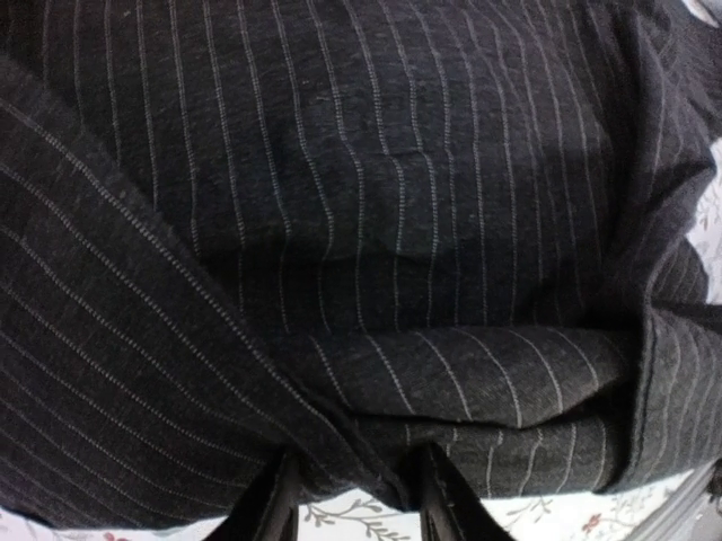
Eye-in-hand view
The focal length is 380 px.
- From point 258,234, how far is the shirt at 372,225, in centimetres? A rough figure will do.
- 3 centimetres
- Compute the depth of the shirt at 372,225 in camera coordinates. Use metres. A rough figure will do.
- 0.12 metres
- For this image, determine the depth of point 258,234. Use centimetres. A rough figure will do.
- 11 centimetres
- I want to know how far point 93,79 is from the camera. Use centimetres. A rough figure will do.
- 9 centimetres
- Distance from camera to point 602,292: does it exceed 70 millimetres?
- yes
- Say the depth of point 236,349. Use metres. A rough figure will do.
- 0.08 metres
